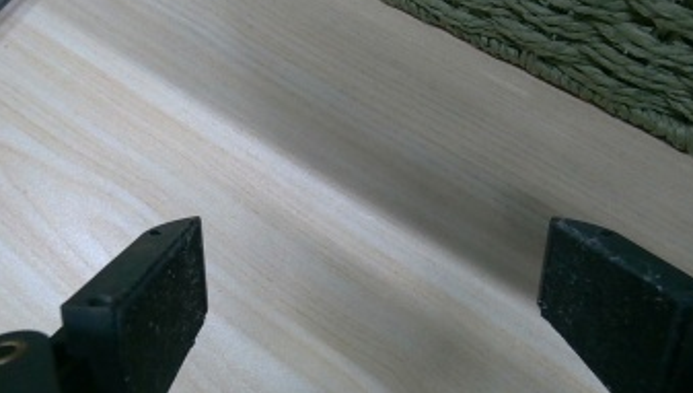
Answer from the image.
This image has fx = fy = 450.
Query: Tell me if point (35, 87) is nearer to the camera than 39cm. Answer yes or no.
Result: Yes.
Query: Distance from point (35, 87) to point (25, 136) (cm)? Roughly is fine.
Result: 2
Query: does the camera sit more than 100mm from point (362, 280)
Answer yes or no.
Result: Yes.
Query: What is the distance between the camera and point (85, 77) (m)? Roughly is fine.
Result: 0.16
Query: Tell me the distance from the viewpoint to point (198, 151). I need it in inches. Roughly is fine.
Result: 6
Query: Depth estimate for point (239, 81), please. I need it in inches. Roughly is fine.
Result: 6
